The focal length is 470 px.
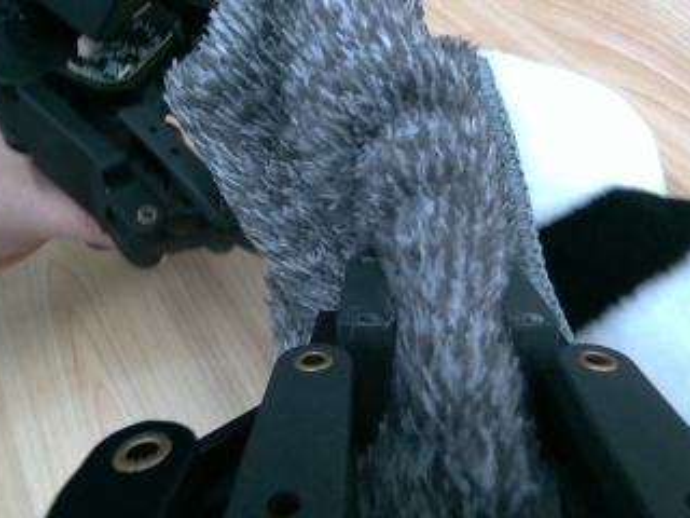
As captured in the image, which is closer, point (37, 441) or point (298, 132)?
point (298, 132)

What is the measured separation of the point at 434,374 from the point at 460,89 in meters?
0.06

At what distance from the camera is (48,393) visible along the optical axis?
0.26 m

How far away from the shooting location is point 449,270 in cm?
7.9

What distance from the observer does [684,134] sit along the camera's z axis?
23.5 centimetres

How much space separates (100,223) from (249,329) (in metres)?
0.11

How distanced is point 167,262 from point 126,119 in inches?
5.61

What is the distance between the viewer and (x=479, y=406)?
2.70 inches

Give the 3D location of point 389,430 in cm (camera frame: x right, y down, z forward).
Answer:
(0.7, 2.7, 7.4)

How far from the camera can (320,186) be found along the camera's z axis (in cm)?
10.9

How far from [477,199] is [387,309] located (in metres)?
0.03

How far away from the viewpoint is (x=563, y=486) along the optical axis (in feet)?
0.21

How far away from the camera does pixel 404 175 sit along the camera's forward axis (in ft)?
0.29

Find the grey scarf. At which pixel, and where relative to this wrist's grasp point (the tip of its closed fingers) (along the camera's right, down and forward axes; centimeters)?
(365, 141), offset (-1.5, -3.1, -1.2)

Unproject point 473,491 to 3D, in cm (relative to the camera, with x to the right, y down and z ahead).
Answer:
(1.8, 3.3, 6.4)

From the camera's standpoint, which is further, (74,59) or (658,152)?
(658,152)

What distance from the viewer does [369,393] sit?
77mm

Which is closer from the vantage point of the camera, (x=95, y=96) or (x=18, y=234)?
(x=95, y=96)
